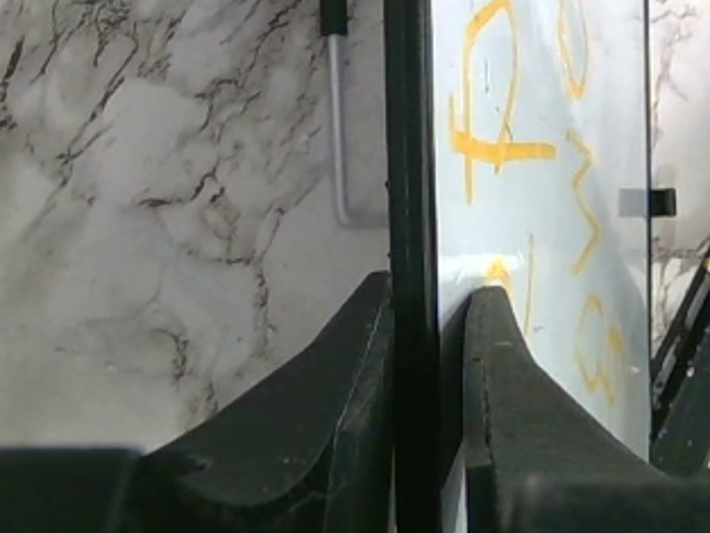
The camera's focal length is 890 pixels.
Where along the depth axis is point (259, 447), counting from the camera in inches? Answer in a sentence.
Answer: From the viewpoint of this photo, point (259, 447) is 3.3 inches away.
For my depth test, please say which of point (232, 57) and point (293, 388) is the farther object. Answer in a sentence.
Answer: Comparing point (293, 388) and point (232, 57), the more distant object is point (232, 57).
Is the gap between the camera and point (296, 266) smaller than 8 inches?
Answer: No
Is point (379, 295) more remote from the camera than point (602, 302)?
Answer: No
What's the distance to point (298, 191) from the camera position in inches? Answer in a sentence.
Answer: The distance from the camera to point (298, 191) is 12.6 inches.
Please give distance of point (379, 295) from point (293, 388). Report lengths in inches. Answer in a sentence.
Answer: The real-world distance between point (379, 295) and point (293, 388) is approximately 1.5 inches.
